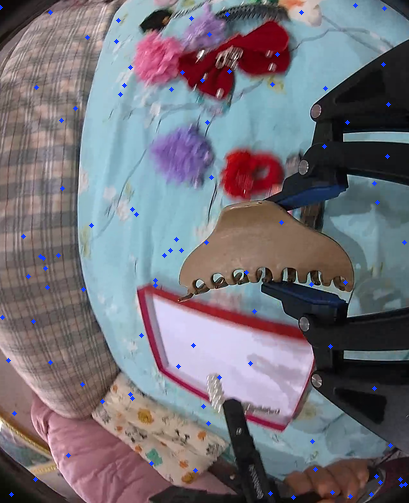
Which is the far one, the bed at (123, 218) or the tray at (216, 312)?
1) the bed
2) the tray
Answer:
1) the bed
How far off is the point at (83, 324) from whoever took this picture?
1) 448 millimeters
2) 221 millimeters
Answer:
1) 448 millimeters
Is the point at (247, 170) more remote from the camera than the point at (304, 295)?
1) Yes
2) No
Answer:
1) Yes
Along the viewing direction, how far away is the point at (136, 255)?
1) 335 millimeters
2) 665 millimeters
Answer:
1) 335 millimeters
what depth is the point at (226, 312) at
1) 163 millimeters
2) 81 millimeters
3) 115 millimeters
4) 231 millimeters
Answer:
4) 231 millimeters
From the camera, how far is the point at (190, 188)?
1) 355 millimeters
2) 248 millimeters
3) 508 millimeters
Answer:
2) 248 millimeters
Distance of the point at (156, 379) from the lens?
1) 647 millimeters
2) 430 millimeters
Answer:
2) 430 millimeters
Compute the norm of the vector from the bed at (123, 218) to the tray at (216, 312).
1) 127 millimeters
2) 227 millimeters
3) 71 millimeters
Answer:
2) 227 millimeters
